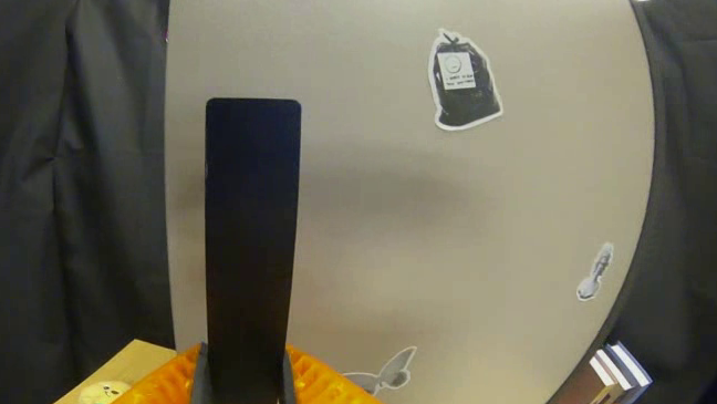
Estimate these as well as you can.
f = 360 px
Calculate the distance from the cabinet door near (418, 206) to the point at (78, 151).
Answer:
Approx. 43.8 inches.
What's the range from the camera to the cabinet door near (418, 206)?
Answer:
Approx. 6.6 inches.
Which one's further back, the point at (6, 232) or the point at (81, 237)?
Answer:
The point at (81, 237).
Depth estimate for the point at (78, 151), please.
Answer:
Approx. 33.3 inches.
